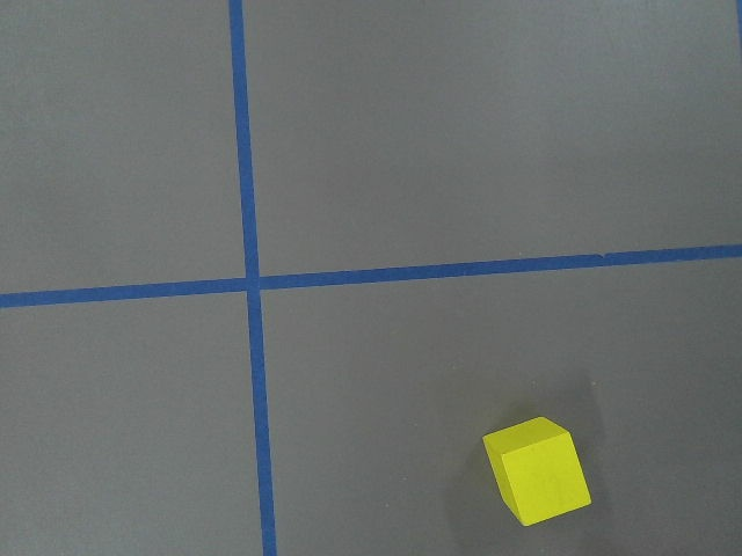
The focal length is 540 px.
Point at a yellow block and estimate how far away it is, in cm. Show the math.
Location: (531, 454)
Endpoints: (521, 423), (552, 516)
Size in pixels = √((552 − 521)² + (516 − 423)²) = 98 px
Physical size ≈ 6.6 cm
Depth = focal length × physical size / size in pixels = 540 × 6.6 / 98 = 36.4 cm
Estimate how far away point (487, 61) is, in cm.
41.2
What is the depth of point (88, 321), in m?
0.391
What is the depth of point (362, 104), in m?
0.406
